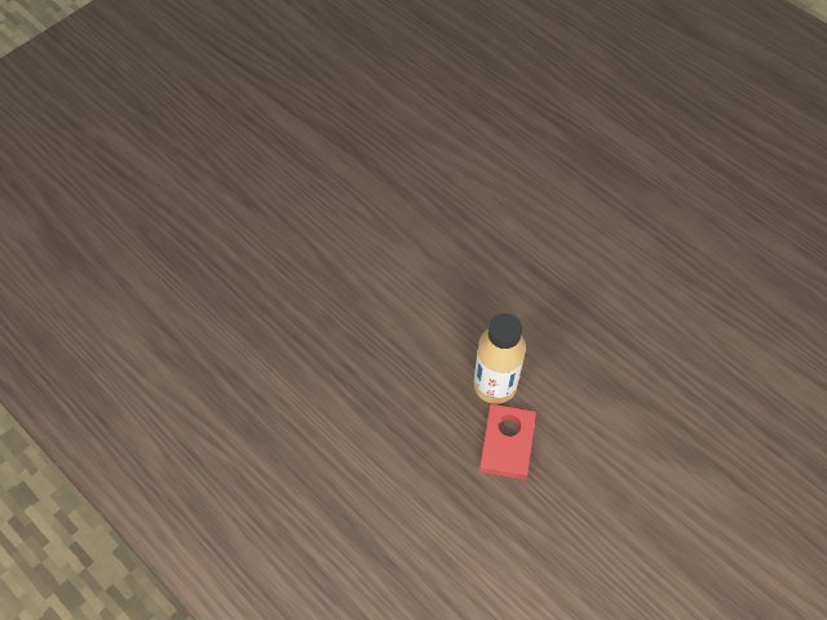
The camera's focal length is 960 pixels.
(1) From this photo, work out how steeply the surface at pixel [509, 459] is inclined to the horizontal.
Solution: ~0 degrees
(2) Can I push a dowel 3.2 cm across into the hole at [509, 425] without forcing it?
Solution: nope
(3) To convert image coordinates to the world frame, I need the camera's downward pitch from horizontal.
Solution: ~61 degrees
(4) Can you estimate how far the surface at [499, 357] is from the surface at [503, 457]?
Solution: ~10.6 cm
